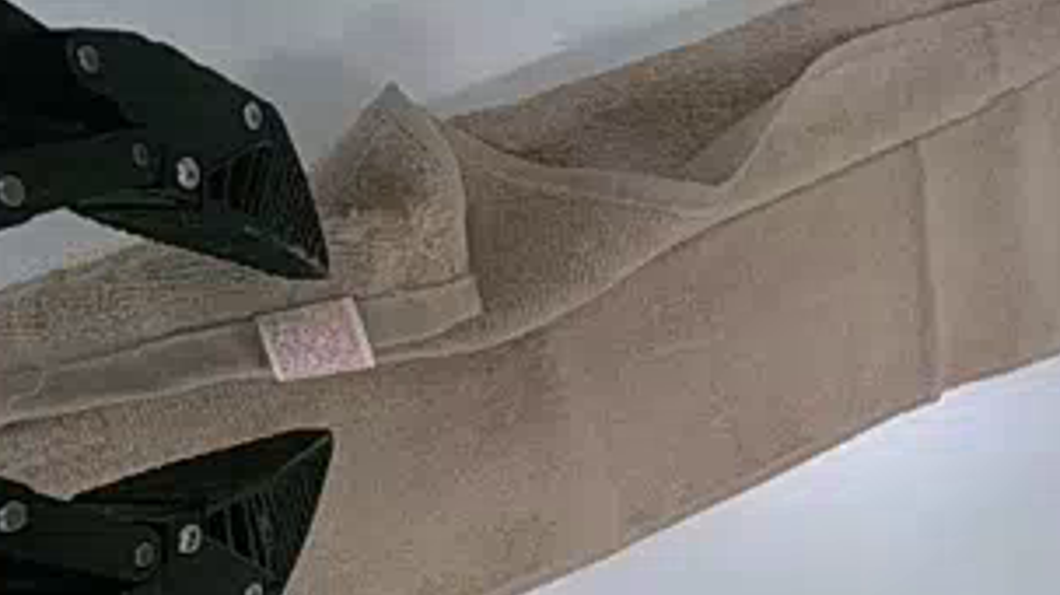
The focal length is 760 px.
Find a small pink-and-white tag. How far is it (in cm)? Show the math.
Position in the image: (316, 341)
Opposite edges: (267, 352), (363, 331)
Size in the image = sqrt((363 - 267)**2 + (352 - 331)**2) = 98 px
Physical size ~ 3.0 cm
Distance = focal length * physical size / size in the image = 760 * 3.0 / 98 = 23.3 cm
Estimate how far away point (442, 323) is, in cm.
26.8
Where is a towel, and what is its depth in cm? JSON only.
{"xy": [687, 260], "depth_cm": 31.4}
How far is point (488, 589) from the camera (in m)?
0.315
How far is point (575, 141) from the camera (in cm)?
28.0
